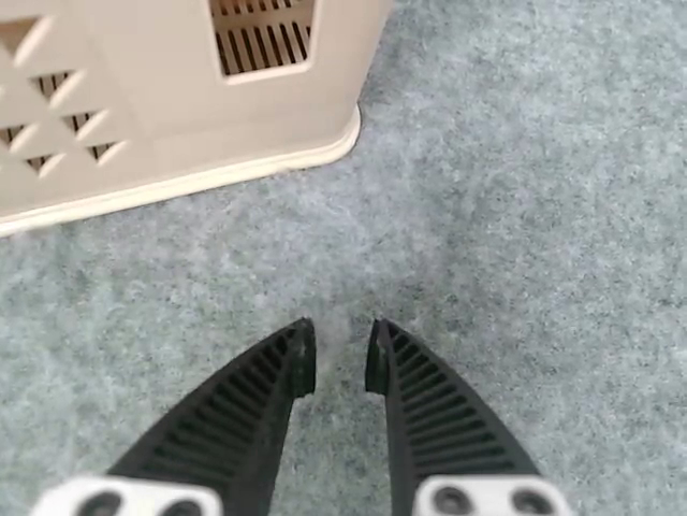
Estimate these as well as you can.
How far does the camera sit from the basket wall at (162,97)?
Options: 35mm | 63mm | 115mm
115mm
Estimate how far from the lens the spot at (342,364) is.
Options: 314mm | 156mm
156mm
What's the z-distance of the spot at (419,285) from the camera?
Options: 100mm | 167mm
167mm
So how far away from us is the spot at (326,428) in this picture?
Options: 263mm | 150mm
150mm
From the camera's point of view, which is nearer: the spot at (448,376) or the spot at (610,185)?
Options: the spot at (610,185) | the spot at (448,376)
the spot at (448,376)
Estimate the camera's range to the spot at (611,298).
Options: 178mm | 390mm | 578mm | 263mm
178mm
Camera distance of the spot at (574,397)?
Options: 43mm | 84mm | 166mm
166mm
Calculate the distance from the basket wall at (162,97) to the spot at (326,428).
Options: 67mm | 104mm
104mm
